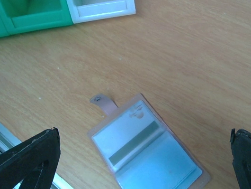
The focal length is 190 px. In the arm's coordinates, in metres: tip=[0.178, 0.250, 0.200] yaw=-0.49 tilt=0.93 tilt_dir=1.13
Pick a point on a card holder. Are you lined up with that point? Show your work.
Card holder: at (145, 151)
Going straight down, the gripper lands at: (154, 159)
Gap right in the image ≈ -0.012 m
Gap up in the image ≈ 0.010 m
Image right, in the arm's axes = (cos(yaw), sin(yaw)) = (cos(-0.49), sin(-0.49)) = (0.882, -0.471)
Image up, in the arm's axes = (-sin(yaw), cos(yaw)) = (0.471, 0.882)
Move = gap right × image right + gap up × image up = -0.012 × (0.882, -0.471) + 0.010 × (0.471, 0.882) = (-0.006, 0.014) m
Goal = tip + move = (0.178, 0.250) + (-0.006, 0.014) = (0.172, 0.264) m
Distance to move = √((-0.006)² + 0.014²) = 0.015 m
Lined up (within 0.02 m)? 0.015 < 0.02, so yes
